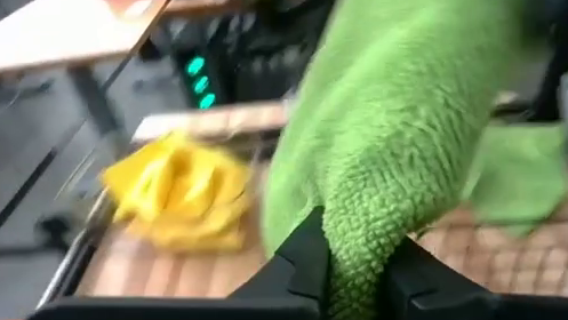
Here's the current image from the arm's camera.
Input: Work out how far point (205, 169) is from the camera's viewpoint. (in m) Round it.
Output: 0.5 m
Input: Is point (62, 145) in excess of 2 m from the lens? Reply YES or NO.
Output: YES
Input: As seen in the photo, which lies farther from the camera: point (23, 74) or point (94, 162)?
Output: Point (23, 74)
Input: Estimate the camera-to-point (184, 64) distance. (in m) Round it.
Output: 2.2 m
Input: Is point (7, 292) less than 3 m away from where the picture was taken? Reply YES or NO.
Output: YES
